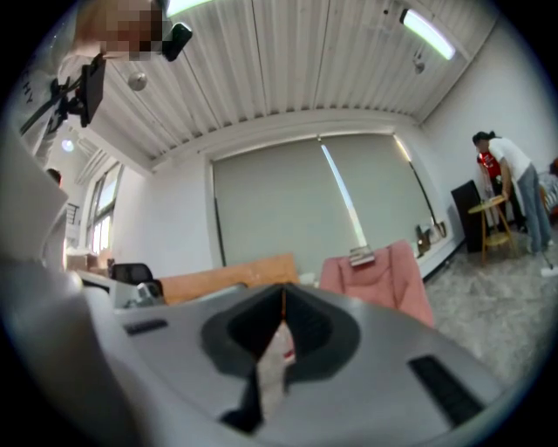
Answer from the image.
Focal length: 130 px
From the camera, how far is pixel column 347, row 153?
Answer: That's 1.76 m.
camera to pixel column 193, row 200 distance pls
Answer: 1.43 m from the camera.
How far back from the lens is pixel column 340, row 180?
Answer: 1.65 m.
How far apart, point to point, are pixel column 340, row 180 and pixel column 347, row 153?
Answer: It's about 0.54 m.
